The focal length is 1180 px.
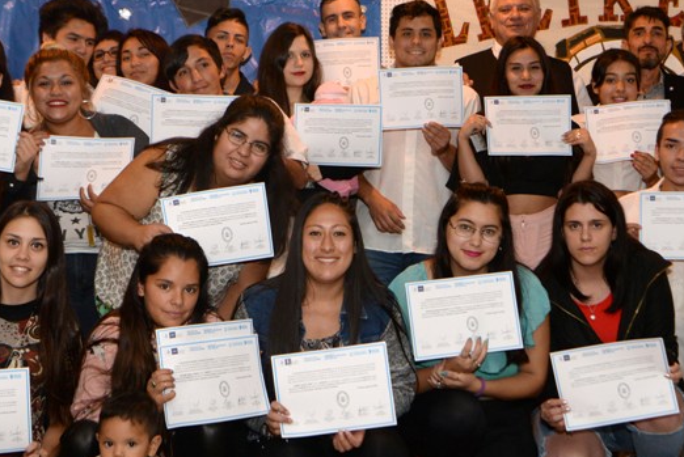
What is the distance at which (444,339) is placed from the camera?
155 inches

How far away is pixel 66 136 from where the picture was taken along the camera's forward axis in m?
4.54

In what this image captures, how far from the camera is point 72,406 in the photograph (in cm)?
377

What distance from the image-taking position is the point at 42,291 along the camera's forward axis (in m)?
3.83

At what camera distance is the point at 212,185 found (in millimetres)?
4302

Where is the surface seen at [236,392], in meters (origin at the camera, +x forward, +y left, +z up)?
(3.72, 0.33, -0.51)

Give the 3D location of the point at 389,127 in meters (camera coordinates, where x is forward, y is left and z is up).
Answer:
(4.86, -0.20, 0.42)

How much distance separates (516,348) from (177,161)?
4.59 feet

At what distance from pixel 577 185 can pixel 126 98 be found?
1877 mm

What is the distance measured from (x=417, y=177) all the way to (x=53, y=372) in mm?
1872

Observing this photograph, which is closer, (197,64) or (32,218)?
(32,218)

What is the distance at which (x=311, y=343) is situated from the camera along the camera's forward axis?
397 cm

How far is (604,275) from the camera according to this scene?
434 cm

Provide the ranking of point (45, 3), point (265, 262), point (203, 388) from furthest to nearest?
point (45, 3), point (265, 262), point (203, 388)

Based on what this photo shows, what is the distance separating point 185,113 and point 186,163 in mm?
345

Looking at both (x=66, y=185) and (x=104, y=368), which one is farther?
(x=66, y=185)

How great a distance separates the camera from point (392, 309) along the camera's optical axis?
4057 millimetres

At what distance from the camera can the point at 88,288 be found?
4564mm

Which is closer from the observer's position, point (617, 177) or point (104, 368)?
point (104, 368)

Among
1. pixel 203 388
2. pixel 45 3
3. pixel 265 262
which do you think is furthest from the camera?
pixel 45 3

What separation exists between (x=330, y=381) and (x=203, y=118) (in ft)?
4.44

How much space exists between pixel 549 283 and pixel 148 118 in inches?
69.9

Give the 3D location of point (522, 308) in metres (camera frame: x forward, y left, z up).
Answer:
(4.14, -0.63, -0.28)
